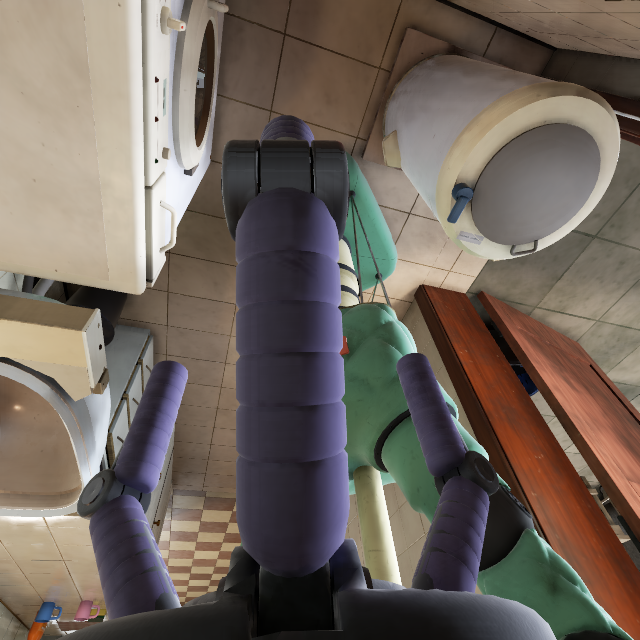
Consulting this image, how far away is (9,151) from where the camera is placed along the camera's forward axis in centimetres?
49.1

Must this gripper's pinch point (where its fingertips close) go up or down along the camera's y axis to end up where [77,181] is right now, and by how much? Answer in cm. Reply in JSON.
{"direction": "up", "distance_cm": 19.8}

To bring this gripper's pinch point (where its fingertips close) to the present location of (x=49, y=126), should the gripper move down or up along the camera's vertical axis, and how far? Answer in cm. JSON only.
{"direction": "up", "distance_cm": 25.2}

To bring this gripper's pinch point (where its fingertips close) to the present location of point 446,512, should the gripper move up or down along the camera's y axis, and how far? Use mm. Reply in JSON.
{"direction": "down", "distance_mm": 57}

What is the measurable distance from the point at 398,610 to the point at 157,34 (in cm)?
62.8

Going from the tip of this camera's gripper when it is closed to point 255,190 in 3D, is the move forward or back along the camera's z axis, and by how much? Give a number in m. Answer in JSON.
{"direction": "back", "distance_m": 0.088}

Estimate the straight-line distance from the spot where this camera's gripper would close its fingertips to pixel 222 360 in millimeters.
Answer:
1859

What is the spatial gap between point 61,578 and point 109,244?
1.485 meters

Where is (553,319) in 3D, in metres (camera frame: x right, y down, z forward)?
(1.212, -0.003, 1.870)

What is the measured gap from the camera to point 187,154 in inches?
28.73

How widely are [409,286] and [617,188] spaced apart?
2.884 ft

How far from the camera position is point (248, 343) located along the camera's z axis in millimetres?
42

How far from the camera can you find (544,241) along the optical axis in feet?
2.612

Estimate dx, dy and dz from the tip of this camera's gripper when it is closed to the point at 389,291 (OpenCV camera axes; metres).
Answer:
(0.335, -0.130, 1.550)

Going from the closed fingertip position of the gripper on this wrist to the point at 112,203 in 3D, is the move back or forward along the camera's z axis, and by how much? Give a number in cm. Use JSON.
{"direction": "forward", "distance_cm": 41.4}

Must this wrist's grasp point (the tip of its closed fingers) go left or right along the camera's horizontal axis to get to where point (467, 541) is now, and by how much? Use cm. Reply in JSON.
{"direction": "right", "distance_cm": 4.8}

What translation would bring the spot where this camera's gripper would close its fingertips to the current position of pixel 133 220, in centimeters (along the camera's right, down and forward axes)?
(-28.3, -15.3, 43.4)

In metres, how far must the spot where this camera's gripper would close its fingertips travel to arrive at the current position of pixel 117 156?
0.514

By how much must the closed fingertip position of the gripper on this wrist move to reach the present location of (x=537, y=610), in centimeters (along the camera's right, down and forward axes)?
(23.3, 30.1, 23.7)

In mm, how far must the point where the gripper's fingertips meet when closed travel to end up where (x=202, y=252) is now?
1463
